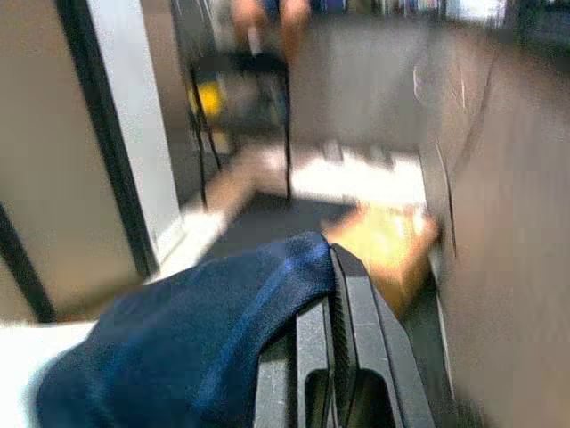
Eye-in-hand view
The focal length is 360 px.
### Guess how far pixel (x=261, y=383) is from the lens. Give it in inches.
The depth is 2.6 in.

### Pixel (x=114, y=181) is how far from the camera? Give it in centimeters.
Around 99.1 cm.

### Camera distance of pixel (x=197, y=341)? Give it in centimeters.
About 8.2 cm.

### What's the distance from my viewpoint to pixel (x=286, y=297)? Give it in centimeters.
8.1 cm.

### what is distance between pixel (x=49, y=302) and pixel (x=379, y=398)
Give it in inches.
The distance is about 45.4 in.

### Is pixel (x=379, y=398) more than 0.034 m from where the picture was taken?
Yes

